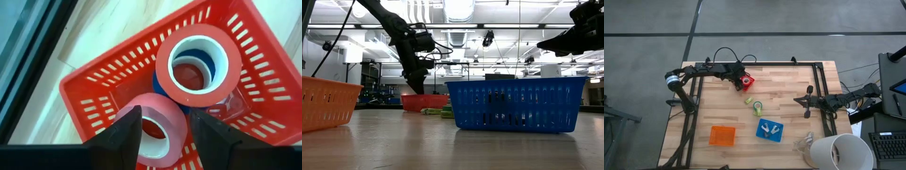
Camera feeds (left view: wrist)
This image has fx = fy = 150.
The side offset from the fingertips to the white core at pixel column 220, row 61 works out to 0.04 metres right.
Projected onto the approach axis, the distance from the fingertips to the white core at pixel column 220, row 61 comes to 0.02 metres.
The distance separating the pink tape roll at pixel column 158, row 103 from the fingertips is 0.01 metres.
